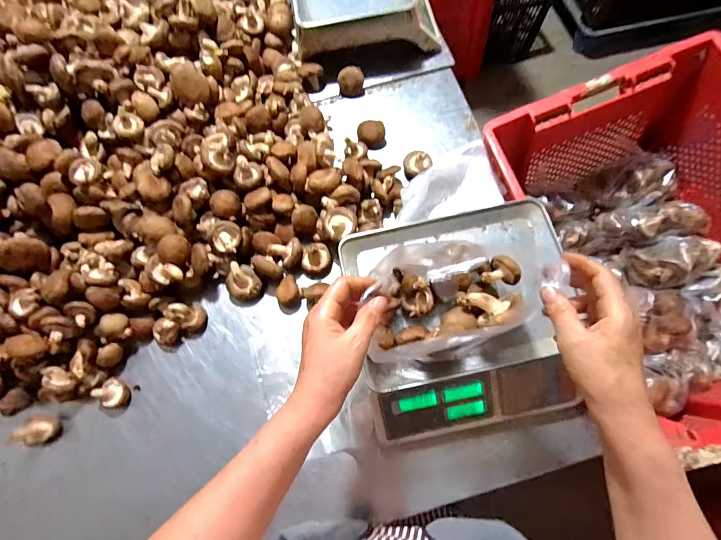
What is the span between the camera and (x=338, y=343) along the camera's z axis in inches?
14.04

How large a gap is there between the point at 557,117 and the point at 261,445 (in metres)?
0.705

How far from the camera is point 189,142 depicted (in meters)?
0.682

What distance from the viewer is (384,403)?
56.2 centimetres

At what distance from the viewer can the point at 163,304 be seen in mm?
654

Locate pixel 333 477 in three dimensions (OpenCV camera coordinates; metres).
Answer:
(-0.042, 0.317, 0.591)

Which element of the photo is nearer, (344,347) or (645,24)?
(344,347)

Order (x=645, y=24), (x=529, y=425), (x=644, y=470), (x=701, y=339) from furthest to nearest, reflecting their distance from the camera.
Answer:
(x=645, y=24), (x=701, y=339), (x=529, y=425), (x=644, y=470)

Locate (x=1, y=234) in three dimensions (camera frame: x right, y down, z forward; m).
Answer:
(-0.564, -0.056, 0.609)

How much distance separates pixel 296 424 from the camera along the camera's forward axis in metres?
0.335

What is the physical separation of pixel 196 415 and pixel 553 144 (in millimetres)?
817

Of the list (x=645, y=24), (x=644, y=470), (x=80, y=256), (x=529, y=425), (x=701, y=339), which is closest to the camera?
(x=644, y=470)

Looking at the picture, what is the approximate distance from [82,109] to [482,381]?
0.788 meters

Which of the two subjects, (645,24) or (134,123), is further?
(645,24)

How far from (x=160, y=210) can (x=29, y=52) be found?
12.76 inches

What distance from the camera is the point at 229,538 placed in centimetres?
30.4

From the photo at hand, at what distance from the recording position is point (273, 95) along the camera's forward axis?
2.606ft

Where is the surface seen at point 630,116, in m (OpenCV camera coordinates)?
(0.516, -0.293, 0.743)

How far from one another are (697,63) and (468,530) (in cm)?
83.7

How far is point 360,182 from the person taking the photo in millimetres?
696

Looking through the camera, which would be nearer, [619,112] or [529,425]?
[529,425]

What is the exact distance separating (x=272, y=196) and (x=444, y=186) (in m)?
0.312

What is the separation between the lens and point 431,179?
0.688 m
